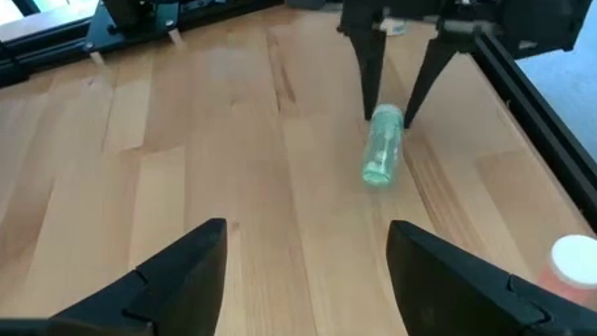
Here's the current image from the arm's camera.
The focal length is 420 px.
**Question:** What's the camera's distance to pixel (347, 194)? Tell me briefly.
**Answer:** About 13.3 inches from the camera.

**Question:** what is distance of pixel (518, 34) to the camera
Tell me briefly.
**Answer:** 10.8 inches from the camera.

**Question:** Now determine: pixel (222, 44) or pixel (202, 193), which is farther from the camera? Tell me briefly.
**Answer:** The more distant is pixel (222, 44).

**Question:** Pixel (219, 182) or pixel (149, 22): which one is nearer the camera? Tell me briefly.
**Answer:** Pretty sure it's pixel (219, 182).

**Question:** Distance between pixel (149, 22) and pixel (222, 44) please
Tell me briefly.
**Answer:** Approximately 4.1 inches.

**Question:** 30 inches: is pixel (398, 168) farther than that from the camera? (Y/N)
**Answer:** N.

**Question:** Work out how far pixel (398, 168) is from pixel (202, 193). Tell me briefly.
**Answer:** About 6.5 inches apart.

